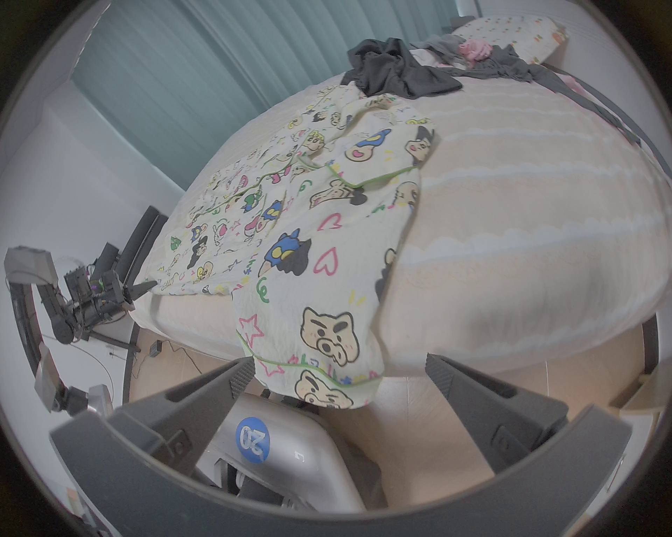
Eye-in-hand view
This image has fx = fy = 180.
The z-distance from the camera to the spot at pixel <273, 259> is 0.16 metres.
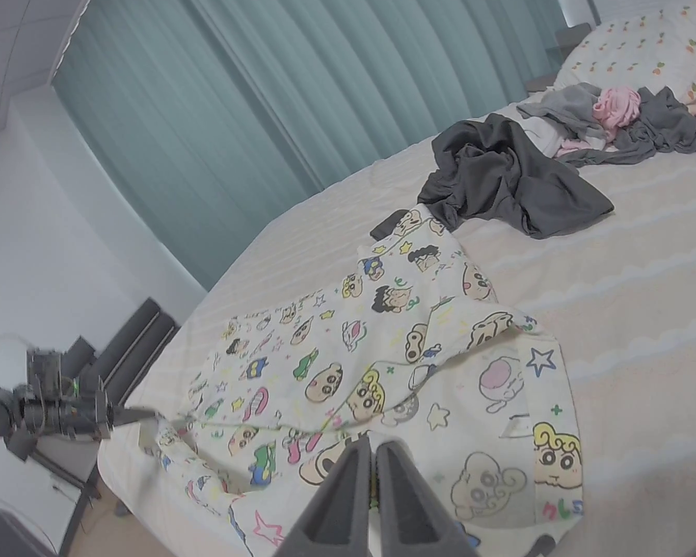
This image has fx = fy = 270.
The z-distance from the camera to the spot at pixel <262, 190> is 1.78 metres.
